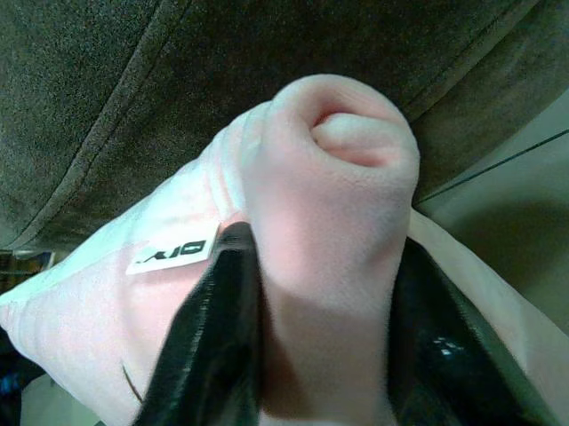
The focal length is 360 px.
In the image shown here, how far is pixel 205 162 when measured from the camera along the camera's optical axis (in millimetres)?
138

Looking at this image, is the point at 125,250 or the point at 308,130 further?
the point at 125,250

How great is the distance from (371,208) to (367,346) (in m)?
0.027

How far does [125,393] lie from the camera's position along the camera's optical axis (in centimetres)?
13.7

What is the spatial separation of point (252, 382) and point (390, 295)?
1.17 inches

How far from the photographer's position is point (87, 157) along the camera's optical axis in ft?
0.587

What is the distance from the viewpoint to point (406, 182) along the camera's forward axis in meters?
0.065

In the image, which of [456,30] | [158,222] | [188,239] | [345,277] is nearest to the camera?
[345,277]

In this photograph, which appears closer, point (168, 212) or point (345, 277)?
point (345, 277)

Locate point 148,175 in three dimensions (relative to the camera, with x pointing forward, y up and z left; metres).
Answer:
(0.200, 0.020, 0.076)

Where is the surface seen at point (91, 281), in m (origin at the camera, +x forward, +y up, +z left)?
(0.160, -0.031, 0.086)

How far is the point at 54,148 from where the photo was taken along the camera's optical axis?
0.172 metres

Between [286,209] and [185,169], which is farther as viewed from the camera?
[185,169]

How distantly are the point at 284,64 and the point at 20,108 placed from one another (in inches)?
4.44

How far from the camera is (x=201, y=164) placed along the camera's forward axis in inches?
5.60

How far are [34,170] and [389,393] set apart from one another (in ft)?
0.633

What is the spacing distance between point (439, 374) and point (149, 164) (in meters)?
0.173

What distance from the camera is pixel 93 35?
5.14 inches

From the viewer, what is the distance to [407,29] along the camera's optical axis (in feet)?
0.504

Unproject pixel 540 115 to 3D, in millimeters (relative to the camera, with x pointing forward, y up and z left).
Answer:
(322, 85, -229)

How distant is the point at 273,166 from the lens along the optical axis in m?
0.068

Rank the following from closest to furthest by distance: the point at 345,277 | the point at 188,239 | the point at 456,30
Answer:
the point at 345,277 < the point at 188,239 < the point at 456,30
